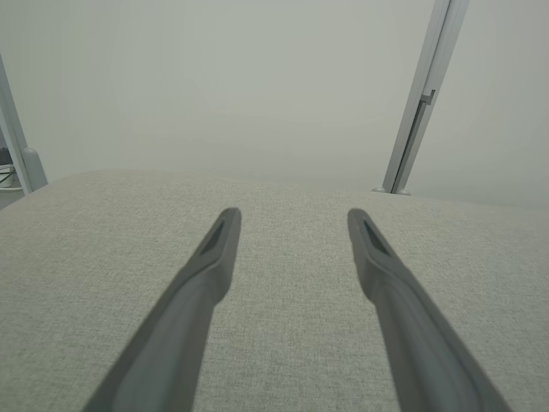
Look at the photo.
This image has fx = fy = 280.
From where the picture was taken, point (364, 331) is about 8.5 inches away.
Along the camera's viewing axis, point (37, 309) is 8.9 inches out.
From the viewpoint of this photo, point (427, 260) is 11.3 inches away.
